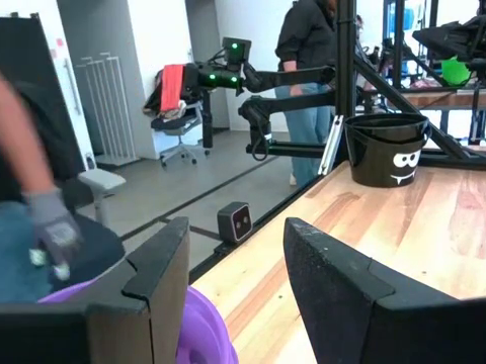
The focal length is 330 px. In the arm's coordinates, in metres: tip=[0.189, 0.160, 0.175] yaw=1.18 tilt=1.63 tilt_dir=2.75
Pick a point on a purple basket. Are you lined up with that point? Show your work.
Purple basket: pixel (206, 348)
Spot straight below the gripper: below the picture
Offset right in the picture ≈ -0.029 m
Offset up in the picture ≈ 0.065 m
Picture right, in the arm's axes = (cos(yaw), sin(yaw)) = (cos(1.18), sin(1.18)) = (0.381, 0.925)
Picture up, in the arm's axes = (-sin(yaw), cos(yaw)) = (-0.925, 0.381)
Move = offset right × picture right + offset up × picture up = -0.029 × (0.381, 0.925) + 0.065 × (-0.925, 0.381) = (-0.071, -0.002) m
Goal = tip + move = (0.189, 0.160) + (-0.071, -0.002) = (0.118, 0.158) m
Length of the move = √((-0.071)² + (-0.002)²) = 0.071 m
Lined up (within 0.02 m)? 0.071 ≥ 0.02, so no
